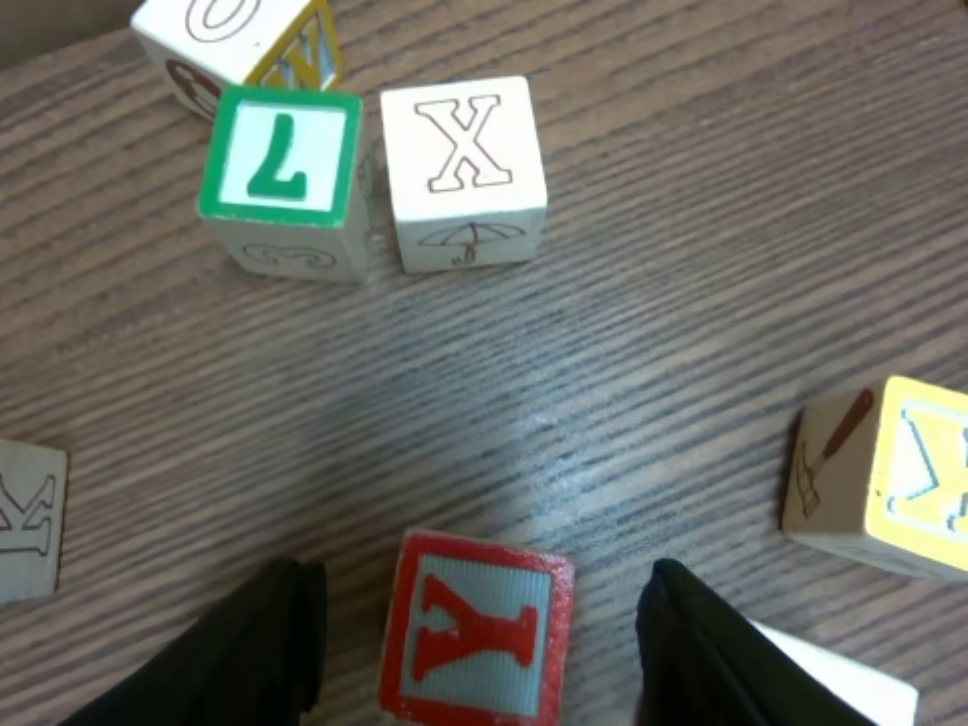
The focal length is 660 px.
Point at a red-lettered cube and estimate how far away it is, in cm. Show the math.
Pixel: (480, 616)
Edge pixels: (389, 622), (565, 647)
Size in pixels = √((565 - 389)² + (647 - 622)²) = 178 px
Actual size ≈ 2.9 cm
Depth = focal length · actual size / size in pixels = 660 · 2.9 / 178 = 10.8 cm
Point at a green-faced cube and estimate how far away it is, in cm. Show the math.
Pixel: (287, 188)
Edge pixels: (281, 275), (296, 90)
Size in pixels = √((296 - 281)² + (275 - 90)²) = 186 px
Actual size ≈ 3.9 cm
Depth = focal length · actual size / size in pixels = 660 · 3.9 / 186 = 13.8 cm
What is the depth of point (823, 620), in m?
0.136
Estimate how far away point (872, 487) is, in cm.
11.2
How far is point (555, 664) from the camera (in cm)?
10.7
